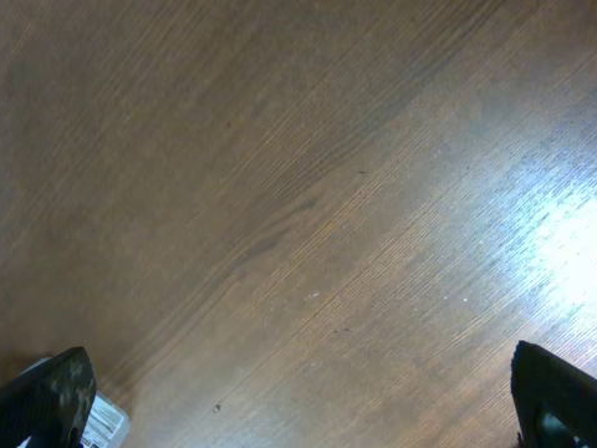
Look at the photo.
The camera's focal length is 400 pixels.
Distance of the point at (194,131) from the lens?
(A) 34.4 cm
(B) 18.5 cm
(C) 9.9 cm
A
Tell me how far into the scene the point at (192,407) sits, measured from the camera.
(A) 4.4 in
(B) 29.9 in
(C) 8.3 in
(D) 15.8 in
D
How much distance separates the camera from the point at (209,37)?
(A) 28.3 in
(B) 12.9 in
B
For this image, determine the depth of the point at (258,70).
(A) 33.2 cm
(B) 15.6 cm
A
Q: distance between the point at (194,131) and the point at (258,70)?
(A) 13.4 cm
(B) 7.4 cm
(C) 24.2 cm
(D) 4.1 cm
B
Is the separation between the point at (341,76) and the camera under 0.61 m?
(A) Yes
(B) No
A
